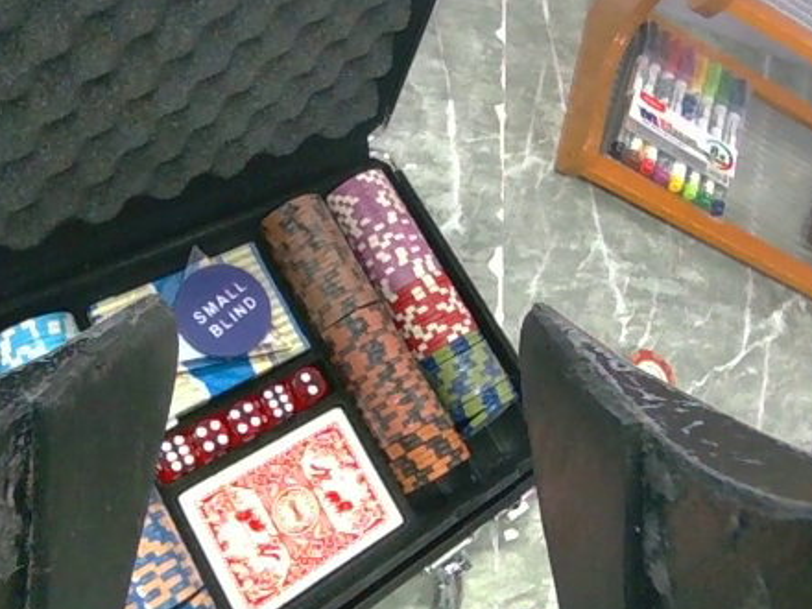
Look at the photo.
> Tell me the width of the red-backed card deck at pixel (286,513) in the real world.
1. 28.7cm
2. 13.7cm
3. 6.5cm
3
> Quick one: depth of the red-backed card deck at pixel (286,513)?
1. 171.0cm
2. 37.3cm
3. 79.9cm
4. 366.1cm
2
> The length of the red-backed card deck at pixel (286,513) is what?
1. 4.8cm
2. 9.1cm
2
